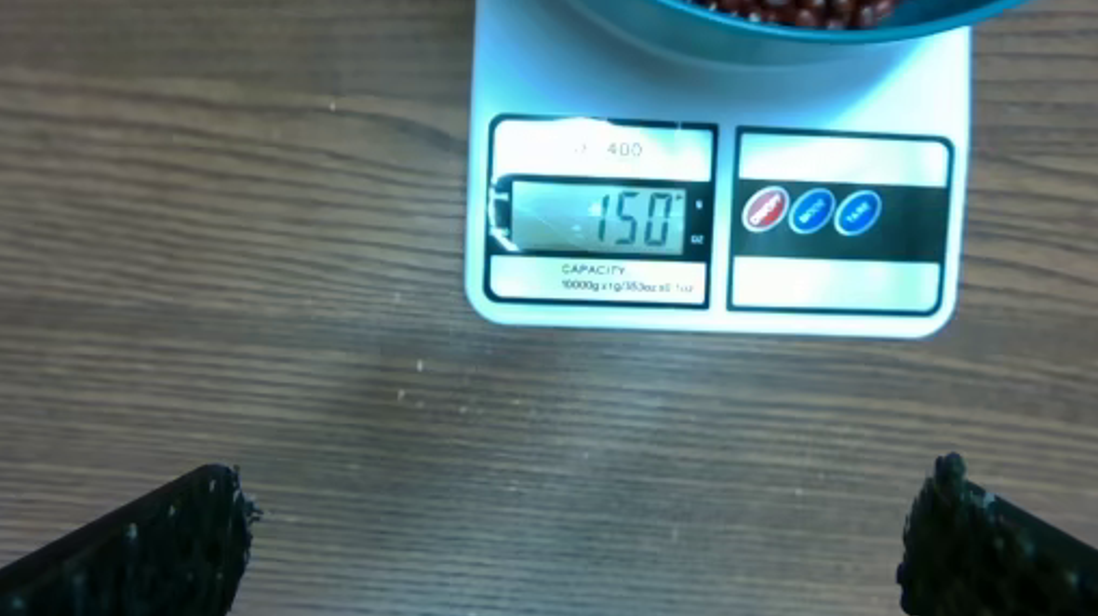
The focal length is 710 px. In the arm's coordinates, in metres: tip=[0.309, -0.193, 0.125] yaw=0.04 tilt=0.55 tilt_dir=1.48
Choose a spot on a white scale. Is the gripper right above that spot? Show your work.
White scale: pixel (526, 55)
Where the gripper would land: (555, 401)
Gap right in the image ≈ -0.010 m
Gap up in the image ≈ 0.103 m
Image right, in the arm's axes = (cos(yaw), sin(yaw)) = (cos(0.04), sin(0.04)) = (0.999, 0.040)
Image up, in the arm's axes = (-sin(yaw), cos(yaw)) = (-0.040, 0.999)
Move = gap right · image right + gap up · image up = -0.010 · (0.999, 0.040) + 0.103 · (-0.040, 0.999) = (-0.014, 0.102) m
Target = tip + move = (0.309, -0.193) + (-0.014, 0.102) = (0.295, -0.091) m
Distance to move = √((-0.014)² + 0.102²) = 0.103 m
Lined up (within 0.02 m)? 0.103 ≥ 0.02, so no
